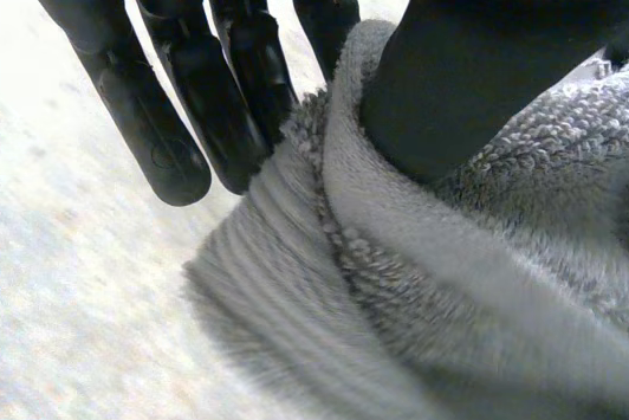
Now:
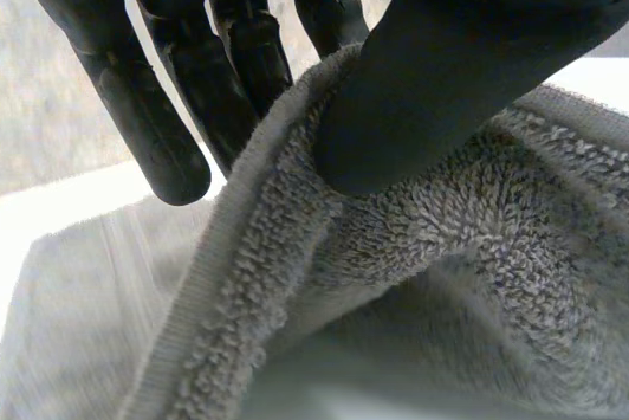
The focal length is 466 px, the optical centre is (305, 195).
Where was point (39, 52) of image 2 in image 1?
out of view
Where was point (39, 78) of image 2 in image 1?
out of view
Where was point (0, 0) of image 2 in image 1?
[66, 387]
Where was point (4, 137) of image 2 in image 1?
out of view
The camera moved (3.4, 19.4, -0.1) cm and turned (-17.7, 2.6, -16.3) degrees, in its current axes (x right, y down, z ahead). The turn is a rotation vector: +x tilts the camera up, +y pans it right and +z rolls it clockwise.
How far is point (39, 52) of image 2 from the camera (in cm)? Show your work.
In image 1: out of view, so can't triangulate
Depth ≈ 56.7 cm
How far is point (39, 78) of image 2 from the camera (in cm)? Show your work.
In image 1: out of view, so can't triangulate
Depth ≈ 57.3 cm
